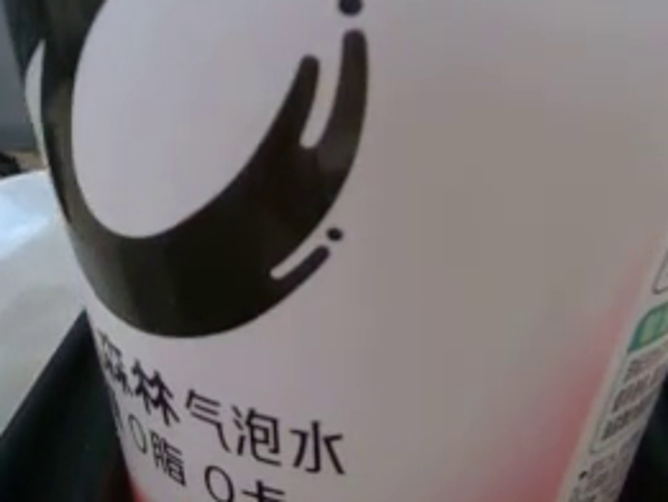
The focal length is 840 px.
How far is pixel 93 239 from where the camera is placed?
0.233 ft

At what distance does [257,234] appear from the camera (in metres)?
0.063

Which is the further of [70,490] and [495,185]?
[70,490]

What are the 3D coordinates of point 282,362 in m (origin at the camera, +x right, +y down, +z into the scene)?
(-0.004, 0.009, 0.067)

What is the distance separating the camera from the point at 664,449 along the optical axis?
0.295ft

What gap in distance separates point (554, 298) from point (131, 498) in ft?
0.172

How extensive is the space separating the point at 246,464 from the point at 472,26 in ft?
0.135

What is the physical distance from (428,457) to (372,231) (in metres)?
0.021

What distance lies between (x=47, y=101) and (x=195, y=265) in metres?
0.018

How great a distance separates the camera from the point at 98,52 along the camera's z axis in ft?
0.201

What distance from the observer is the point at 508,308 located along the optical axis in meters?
0.064

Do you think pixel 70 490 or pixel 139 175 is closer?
pixel 139 175

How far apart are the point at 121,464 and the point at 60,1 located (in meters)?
0.050

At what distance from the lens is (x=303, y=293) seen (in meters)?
0.064

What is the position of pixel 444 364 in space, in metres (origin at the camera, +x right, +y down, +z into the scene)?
(0.009, 0.009, 0.066)

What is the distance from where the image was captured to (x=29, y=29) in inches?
2.61

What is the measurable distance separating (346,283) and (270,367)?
0.034ft

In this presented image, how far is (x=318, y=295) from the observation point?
0.064 m

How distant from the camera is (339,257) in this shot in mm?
62

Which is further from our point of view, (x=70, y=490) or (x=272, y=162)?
(x=70, y=490)

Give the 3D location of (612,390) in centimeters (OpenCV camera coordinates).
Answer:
(2.4, 1.2, 7.2)
